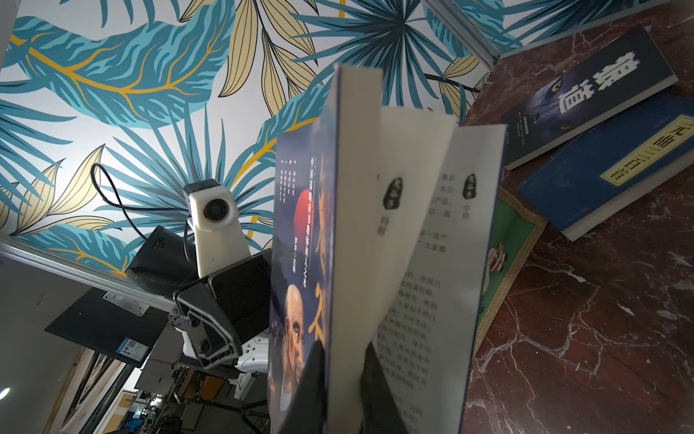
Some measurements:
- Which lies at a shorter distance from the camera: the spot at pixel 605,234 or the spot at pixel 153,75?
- In this photo, of the spot at pixel 605,234 and the spot at pixel 153,75, the one closer to the camera is the spot at pixel 605,234.
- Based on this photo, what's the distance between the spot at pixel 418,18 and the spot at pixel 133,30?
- The spot at pixel 418,18 and the spot at pixel 133,30 sit about 66.9 cm from each other.
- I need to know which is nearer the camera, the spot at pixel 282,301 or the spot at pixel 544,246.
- Of the spot at pixel 282,301 and the spot at pixel 544,246, the lower depth value goes to the spot at pixel 282,301.
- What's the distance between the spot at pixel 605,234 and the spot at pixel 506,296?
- The vector from the spot at pixel 605,234 to the spot at pixel 506,296 has a length of 14.3 cm.
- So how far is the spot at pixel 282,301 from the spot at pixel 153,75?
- Going straight from the spot at pixel 282,301 to the spot at pixel 153,75 covers 64.0 cm.
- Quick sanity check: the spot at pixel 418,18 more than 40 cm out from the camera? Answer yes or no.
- yes
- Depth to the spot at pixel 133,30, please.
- In camera coordinates, the spot at pixel 133,30 has a depth of 51.7 cm.
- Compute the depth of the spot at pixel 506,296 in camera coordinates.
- The distance between the lens and the spot at pixel 506,296 is 38.2 cm.
